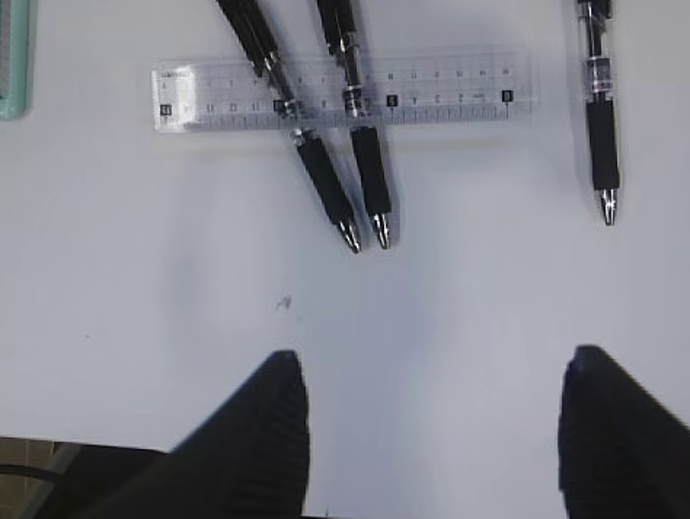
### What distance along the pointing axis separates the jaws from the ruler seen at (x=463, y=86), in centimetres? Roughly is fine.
Around 21 cm to go.

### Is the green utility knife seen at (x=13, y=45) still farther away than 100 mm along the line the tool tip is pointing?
Yep.

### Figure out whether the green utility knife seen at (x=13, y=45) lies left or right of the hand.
Left, judging by the image.

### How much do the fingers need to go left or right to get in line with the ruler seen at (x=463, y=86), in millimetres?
19 mm right or so.

